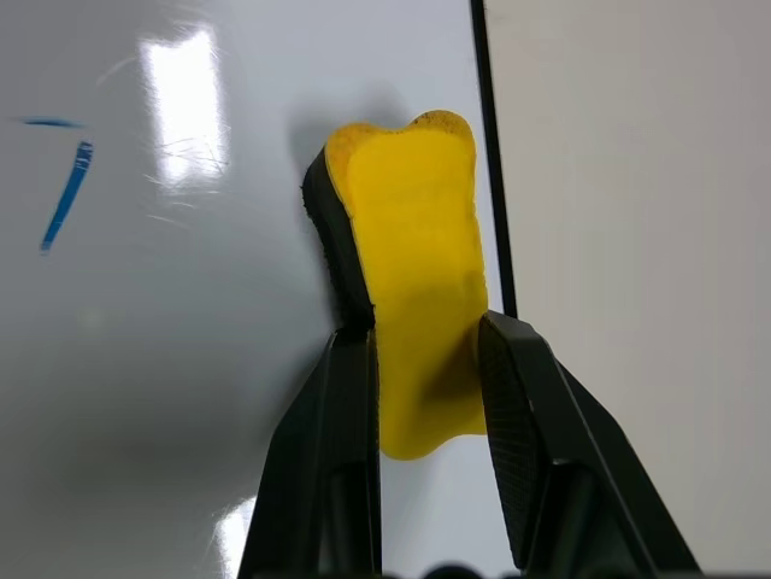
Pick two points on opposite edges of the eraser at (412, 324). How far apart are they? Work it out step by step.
Real span ≈ 6.6 cm
Edge pixels: (382, 130), (432, 450)
Span in the image = √((432 - 382)² + (450 - 130)²) = 324 px
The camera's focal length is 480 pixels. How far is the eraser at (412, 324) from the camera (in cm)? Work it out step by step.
Depth = focal length · real span / span in the image = 480 · 6.6 / 324 = 9.8 cm
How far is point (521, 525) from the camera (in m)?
0.072
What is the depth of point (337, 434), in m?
0.065
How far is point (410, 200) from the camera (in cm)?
9.1
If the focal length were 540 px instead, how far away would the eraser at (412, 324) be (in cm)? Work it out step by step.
Depth = focal length · real span / span in the image = 540 · 6.6 / 324 = 11.0 cm
